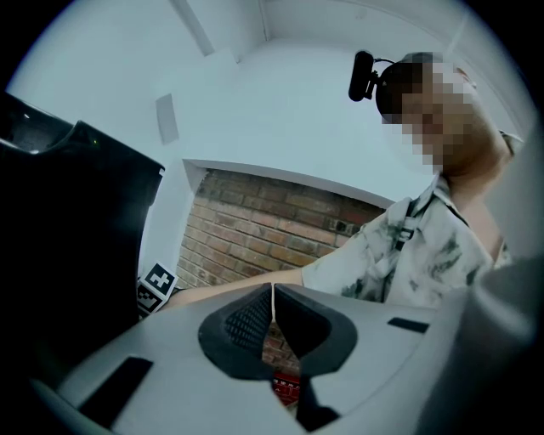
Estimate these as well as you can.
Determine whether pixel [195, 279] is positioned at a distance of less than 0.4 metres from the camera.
no
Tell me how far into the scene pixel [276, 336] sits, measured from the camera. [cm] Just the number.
45.2
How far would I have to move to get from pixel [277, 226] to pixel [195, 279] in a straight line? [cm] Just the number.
49.4
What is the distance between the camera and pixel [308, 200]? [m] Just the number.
0.525
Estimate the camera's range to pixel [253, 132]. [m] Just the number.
0.448
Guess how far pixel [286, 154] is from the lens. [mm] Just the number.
410
